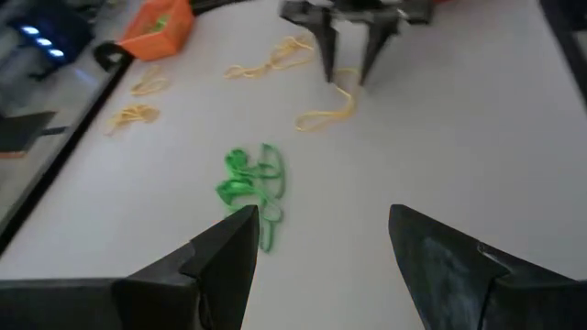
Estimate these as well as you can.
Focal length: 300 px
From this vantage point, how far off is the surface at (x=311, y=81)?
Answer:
0.428 meters
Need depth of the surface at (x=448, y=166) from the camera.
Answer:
0.297 meters
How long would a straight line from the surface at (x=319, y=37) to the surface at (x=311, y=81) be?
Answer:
0.074 meters
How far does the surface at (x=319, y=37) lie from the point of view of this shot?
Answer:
0.364 meters
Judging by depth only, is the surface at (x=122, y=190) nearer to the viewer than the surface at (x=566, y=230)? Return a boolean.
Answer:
false
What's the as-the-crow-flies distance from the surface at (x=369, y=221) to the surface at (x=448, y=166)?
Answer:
0.098 meters
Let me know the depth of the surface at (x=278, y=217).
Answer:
0.325 meters
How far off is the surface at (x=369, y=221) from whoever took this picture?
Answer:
0.292 meters
